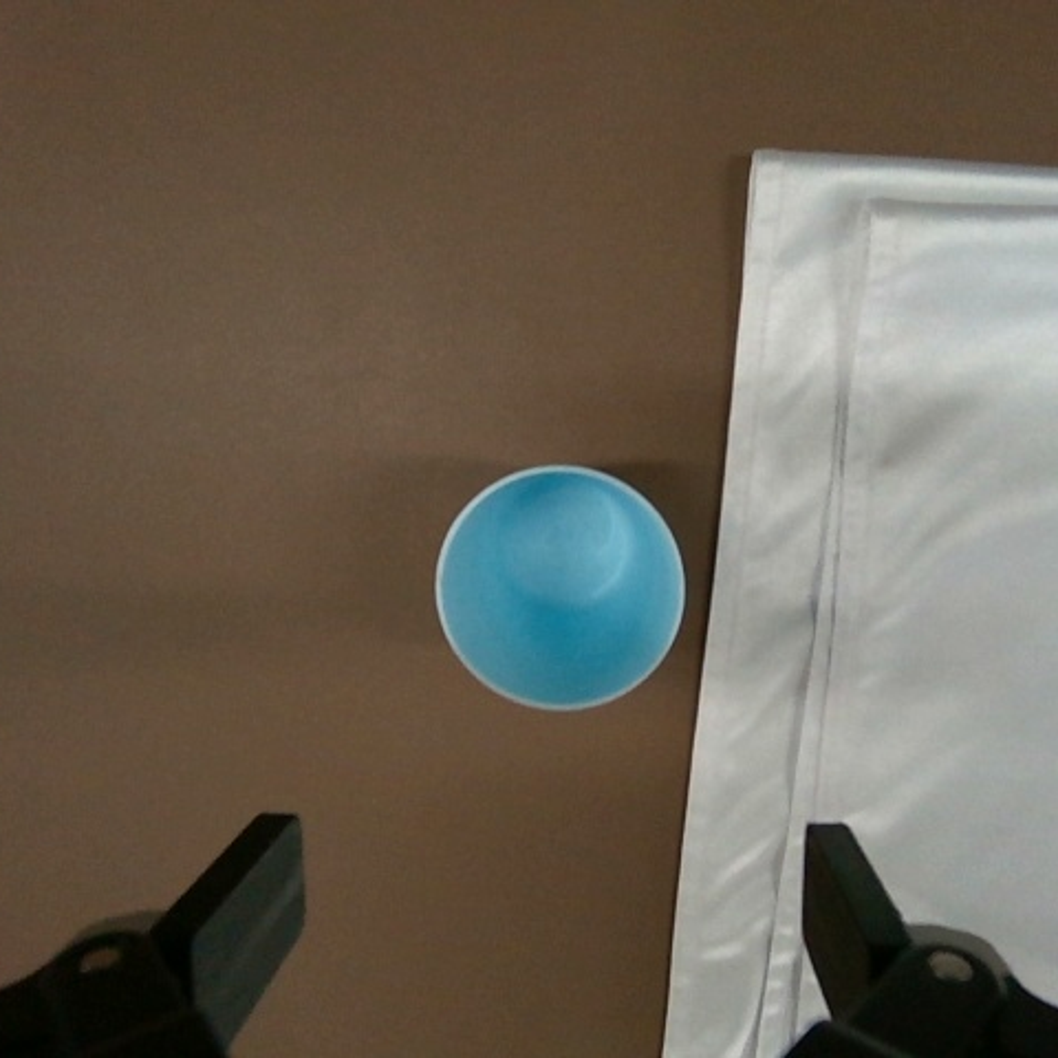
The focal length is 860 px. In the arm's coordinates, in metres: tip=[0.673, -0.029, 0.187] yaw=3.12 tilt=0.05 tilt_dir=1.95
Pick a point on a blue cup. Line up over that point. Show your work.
Blue cup: pixel (560, 585)
Where the gripper would land: (570, 676)
Offset right in the image ~ -0.004 m
Offset up in the image ~ 0.019 m
Image right, in the arm's axes = (cos(yaw), sin(yaw)) = (cos(3.12), sin(3.12)) = (-1.000, 0.022)
Image up, in the arm's axes = (-sin(yaw), cos(yaw)) = (-0.022, -1.000)
Move = offset right * image right + offset up * image up = -0.004 * (-1.000, 0.022) + 0.019 * (-0.022, -1.000) = (0.004, -0.019) m
Goal = tip + move = (0.673, -0.029) + (0.004, -0.019) = (0.677, -0.048) m
Length of the move = sqrt(0.004**2 + (-0.019)**2) = 0.019 m
Lined up before the move (within 0.02 m)? 0.019 < 0.02, so yes
